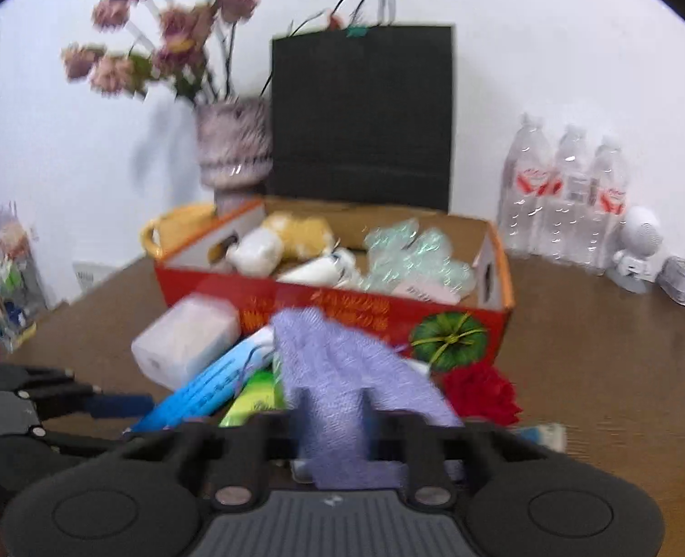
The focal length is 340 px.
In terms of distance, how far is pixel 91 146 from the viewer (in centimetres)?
71.3

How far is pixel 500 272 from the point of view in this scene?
0.272 metres

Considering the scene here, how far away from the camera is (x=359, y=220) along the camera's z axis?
1.482 feet

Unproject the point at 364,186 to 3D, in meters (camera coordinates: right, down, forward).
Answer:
(0.029, -0.122, 0.440)

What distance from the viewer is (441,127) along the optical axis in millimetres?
371

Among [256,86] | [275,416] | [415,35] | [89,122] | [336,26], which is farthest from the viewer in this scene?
[89,122]

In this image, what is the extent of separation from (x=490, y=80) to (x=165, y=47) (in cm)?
45.6

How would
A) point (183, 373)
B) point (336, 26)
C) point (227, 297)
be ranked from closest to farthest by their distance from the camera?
1. point (183, 373)
2. point (227, 297)
3. point (336, 26)

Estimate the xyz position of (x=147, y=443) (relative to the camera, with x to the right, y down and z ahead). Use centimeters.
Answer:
(-4.8, 3.9, 6.5)

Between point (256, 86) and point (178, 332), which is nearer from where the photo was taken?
point (178, 332)

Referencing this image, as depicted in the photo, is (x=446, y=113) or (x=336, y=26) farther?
(x=336, y=26)

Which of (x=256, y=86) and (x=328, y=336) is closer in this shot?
(x=328, y=336)

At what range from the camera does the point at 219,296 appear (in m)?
0.289

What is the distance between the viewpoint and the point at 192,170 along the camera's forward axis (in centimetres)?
65.1

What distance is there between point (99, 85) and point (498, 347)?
1.893 feet

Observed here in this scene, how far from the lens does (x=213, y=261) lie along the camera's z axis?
39.3 cm

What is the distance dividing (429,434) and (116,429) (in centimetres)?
24.3

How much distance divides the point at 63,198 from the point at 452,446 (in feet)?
4.258

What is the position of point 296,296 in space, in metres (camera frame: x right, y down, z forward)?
(-0.035, 0.014, 0.261)

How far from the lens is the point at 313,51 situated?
0.377 metres

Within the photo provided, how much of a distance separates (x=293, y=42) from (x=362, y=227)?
0.929ft

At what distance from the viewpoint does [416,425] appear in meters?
0.086

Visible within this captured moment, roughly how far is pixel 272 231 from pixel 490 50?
423 millimetres
